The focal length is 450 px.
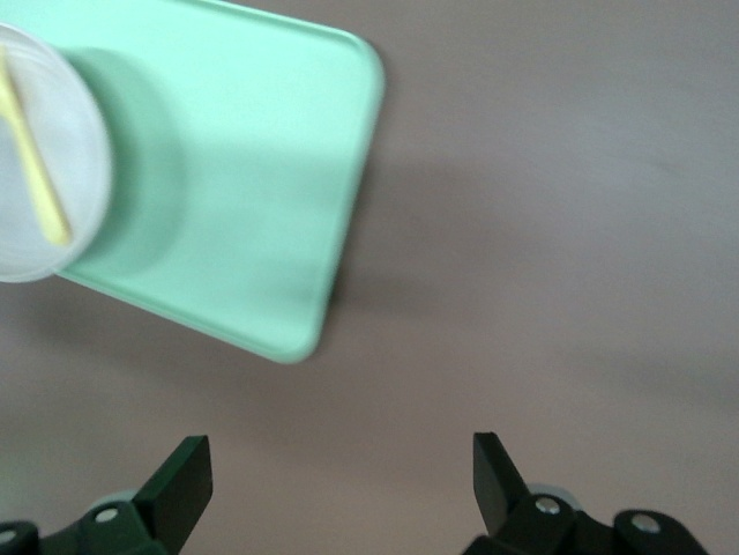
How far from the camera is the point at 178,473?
12.5 centimetres

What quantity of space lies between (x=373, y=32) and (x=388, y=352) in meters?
0.240

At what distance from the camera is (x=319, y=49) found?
32.6cm

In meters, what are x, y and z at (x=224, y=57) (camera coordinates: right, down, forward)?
(-0.115, -0.173, 0.346)

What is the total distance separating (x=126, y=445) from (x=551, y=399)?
41.9 cm

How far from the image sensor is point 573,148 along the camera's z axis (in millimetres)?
299

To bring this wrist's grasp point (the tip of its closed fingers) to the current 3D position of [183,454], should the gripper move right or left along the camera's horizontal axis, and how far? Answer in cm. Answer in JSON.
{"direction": "left", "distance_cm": 4.6}

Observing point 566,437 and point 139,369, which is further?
point 139,369

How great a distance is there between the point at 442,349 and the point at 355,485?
6.13 inches

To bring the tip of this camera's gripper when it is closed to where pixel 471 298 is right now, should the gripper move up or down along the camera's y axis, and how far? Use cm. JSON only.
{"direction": "up", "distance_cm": 4.5}

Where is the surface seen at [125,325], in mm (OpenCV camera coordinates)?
(-236, 44, 424)

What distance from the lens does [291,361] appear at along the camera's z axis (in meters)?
0.385

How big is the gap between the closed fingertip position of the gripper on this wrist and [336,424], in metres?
0.240

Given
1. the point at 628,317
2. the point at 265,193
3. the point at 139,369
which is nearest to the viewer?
the point at 628,317

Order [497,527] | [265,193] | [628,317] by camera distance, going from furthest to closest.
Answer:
[265,193], [628,317], [497,527]

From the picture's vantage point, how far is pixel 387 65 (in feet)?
1.044

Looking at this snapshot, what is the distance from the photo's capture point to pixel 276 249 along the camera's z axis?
371 mm

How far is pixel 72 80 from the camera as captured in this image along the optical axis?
339 mm

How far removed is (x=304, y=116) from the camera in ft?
1.115

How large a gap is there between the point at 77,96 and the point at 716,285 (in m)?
0.484

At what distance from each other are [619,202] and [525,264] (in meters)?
0.073

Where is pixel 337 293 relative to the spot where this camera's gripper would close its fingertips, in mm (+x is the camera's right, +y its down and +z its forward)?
(-17, -49, 199)

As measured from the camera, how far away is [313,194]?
35.1cm

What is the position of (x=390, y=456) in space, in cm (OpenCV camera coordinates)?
(1.6, 15.3, 38.6)

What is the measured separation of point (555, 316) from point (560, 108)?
144 mm

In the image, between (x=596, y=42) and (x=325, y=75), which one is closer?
(x=596, y=42)

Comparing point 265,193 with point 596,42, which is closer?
point 596,42
